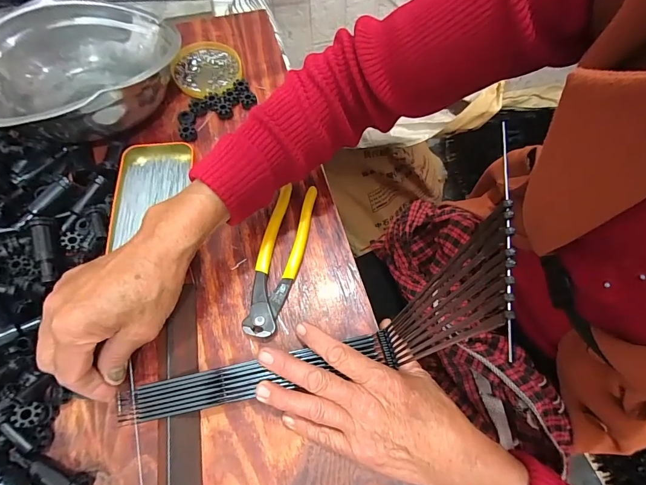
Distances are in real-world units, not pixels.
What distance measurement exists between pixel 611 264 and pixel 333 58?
26.2cm

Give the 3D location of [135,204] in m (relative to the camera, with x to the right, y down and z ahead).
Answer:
(-0.198, -0.039, 0.382)

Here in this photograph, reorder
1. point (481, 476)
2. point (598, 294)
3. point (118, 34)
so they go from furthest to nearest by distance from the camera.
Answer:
point (118, 34)
point (598, 294)
point (481, 476)

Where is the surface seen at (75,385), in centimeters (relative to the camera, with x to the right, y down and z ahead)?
(-17.9, 10.5, 25.4)

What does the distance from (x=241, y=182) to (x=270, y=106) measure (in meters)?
0.069

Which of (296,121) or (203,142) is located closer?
(296,121)

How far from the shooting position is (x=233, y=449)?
11.08 inches

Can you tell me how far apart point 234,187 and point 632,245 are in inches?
10.90

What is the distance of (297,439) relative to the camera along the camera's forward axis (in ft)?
0.927

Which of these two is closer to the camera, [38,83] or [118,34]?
[38,83]

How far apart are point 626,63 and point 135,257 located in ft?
1.040

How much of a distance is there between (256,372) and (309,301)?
0.081 m

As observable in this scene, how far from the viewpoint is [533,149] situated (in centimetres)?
42.4

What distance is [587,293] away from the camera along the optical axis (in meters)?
0.268

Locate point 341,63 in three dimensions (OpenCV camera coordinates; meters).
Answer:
(0.016, -0.143, 0.288)

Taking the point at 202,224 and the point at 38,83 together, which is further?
the point at 38,83

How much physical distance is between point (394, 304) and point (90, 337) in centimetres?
60.9

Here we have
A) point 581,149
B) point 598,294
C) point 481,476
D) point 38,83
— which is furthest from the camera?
point 38,83

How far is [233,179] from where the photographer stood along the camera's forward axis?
0.273 m

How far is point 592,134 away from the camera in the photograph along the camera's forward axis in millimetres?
182

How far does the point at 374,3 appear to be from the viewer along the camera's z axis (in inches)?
31.68

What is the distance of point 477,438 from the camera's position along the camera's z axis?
0.248 m

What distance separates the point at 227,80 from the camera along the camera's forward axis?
457mm
